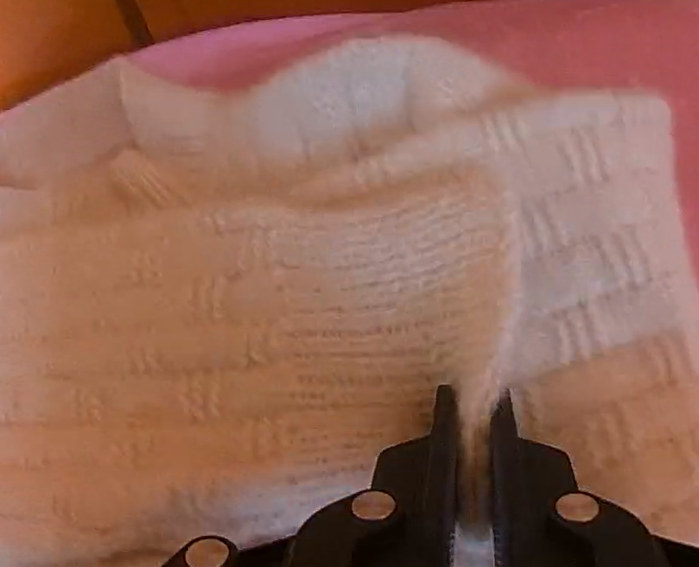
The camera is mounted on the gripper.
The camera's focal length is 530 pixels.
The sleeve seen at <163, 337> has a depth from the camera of 15.2 centimeters.
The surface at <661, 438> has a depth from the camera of 9.9 centimeters.
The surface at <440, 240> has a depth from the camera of 13.9 centimeters.
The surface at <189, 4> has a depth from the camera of 33.6 centimeters.
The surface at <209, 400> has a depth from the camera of 13.7 centimeters.
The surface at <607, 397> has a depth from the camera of 10.9 centimeters.
